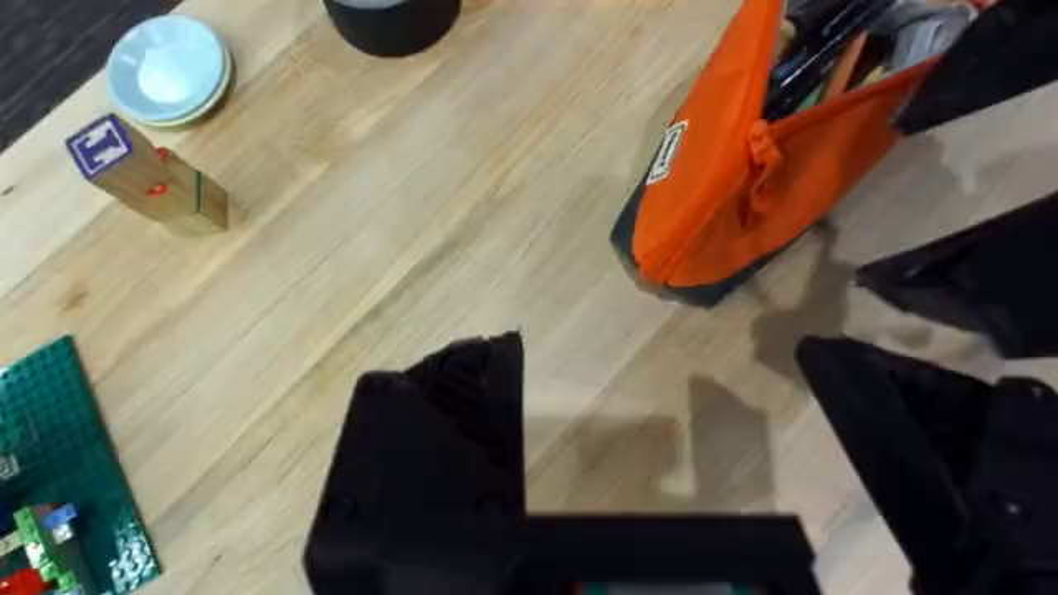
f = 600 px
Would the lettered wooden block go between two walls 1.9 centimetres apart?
No
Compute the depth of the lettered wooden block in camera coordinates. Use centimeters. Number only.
32.0
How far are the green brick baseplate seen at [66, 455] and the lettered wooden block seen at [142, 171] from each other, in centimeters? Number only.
17.9
